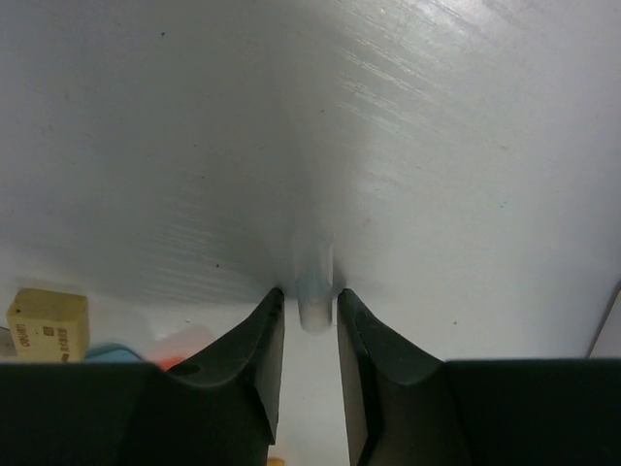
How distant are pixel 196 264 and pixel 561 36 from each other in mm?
123

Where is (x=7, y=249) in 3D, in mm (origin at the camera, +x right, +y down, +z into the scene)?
(-98, 4, 120)

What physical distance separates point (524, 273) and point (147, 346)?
16.1cm

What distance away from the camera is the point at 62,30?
0.080 metres

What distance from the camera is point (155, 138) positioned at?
0.324 feet

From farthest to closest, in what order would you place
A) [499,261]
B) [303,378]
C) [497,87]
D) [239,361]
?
1. [303,378]
2. [499,261]
3. [497,87]
4. [239,361]

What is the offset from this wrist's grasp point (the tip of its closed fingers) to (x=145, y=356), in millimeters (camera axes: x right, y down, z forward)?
(-75, 31, 22)

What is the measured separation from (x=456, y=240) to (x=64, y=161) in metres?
0.124

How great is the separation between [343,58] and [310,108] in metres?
0.014

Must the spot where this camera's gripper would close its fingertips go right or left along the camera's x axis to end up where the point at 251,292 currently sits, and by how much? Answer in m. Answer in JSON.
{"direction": "left", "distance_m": 0.022}

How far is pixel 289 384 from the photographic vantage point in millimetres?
202

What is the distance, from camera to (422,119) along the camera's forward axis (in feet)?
0.334

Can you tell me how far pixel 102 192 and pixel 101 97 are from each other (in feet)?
0.096

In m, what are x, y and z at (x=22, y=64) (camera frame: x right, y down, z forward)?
(-0.065, -0.038, 0.084)

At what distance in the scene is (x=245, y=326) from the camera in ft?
0.331

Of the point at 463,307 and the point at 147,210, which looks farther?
the point at 463,307

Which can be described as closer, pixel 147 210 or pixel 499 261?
pixel 147 210

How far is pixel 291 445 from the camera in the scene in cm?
26.6

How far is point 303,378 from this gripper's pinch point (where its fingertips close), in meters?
0.071

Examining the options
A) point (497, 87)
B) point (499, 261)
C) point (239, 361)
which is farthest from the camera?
point (499, 261)

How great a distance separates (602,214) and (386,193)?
0.264 feet

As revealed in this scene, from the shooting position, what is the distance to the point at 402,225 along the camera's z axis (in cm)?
12.8

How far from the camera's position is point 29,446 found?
0.030 meters

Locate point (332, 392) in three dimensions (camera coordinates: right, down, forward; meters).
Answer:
(0.010, 0.088, 0.213)

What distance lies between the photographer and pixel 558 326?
0.607ft

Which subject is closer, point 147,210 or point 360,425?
point 360,425

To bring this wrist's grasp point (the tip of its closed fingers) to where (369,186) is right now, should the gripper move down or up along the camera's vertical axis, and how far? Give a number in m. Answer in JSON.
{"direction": "up", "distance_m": 0.038}
